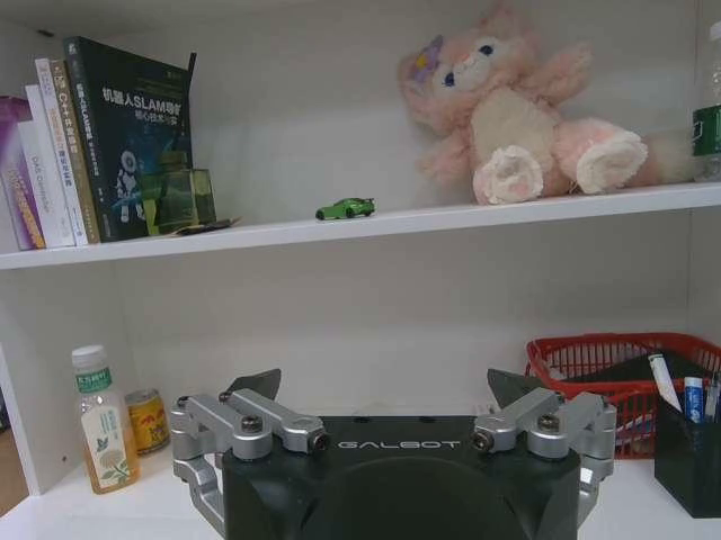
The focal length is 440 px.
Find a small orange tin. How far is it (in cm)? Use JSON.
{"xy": [148, 419], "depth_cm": 69.2}
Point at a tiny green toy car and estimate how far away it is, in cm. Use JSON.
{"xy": [346, 208], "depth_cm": 54.2}
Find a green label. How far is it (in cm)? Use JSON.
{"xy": [95, 381], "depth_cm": 59.9}
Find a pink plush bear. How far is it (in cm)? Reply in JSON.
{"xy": [521, 114], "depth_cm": 55.4}
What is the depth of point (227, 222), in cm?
65.0
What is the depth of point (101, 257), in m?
0.54
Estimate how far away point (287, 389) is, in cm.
79.9
